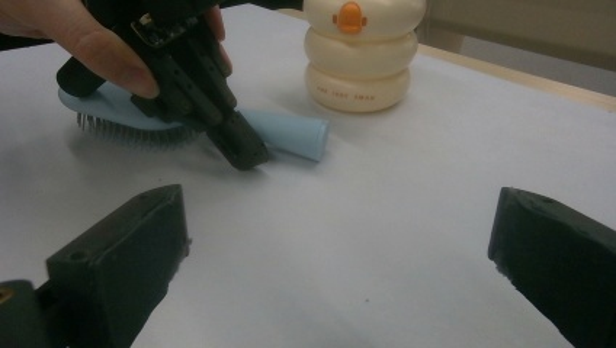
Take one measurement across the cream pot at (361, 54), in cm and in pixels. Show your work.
Real size ≈ 9.4 cm
Edge pixels: (307, 56), (414, 56)
Size in pixels = 414 - 307 = 107 px
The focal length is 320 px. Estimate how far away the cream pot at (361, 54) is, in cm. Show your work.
Depth = focal length · real size / size in pixels = 320 · 9.4 / 107 = 28.1 cm
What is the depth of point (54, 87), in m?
0.33
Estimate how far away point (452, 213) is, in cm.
20.4
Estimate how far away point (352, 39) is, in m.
0.25
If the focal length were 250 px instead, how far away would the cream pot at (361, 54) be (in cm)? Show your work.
Depth = focal length · real size / size in pixels = 250 · 9.4 / 107 = 22.0 cm
